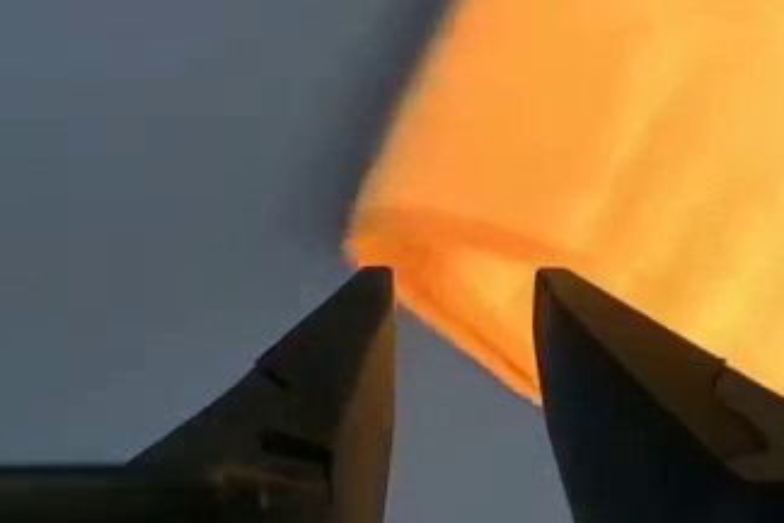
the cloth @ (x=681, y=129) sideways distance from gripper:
67mm to the right
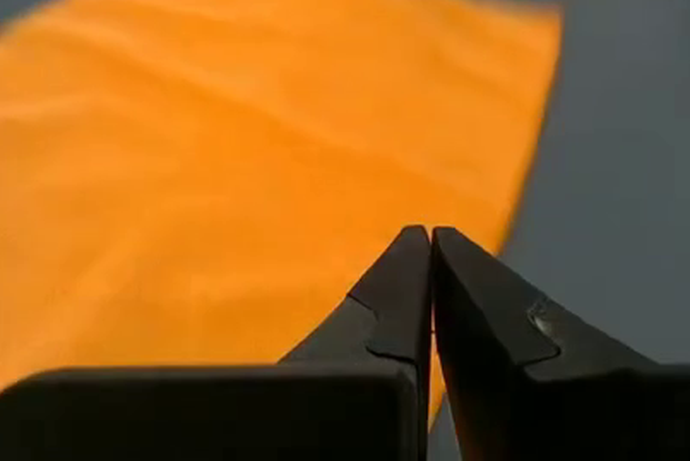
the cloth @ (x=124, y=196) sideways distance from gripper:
127mm to the left
